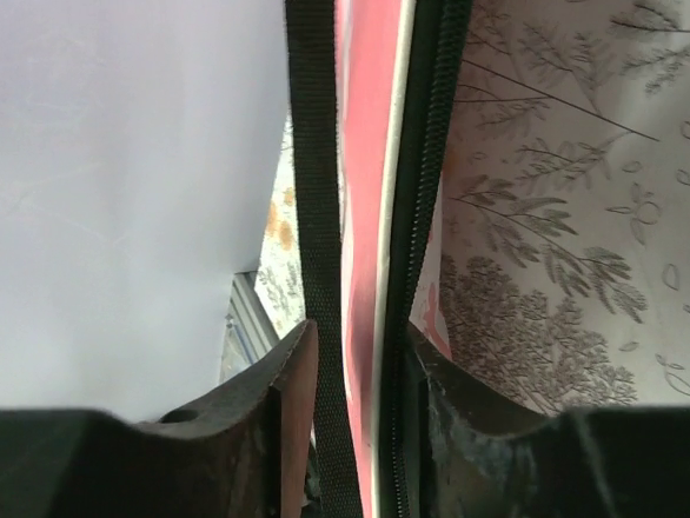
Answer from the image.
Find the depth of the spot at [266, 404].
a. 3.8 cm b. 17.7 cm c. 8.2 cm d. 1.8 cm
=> c
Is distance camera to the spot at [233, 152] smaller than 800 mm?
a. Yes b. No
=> a
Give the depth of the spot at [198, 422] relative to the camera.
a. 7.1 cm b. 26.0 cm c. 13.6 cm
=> a
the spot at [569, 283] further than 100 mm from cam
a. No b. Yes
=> b
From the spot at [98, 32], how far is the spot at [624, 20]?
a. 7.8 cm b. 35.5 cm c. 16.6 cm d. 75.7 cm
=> b
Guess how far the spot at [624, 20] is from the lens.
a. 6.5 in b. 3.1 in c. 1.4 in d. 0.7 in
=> a
